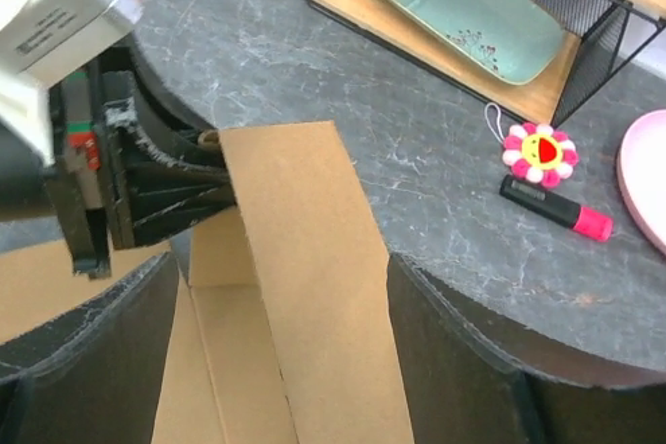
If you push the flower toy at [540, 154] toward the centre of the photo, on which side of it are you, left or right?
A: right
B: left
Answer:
A
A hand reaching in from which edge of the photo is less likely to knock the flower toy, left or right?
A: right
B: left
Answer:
B
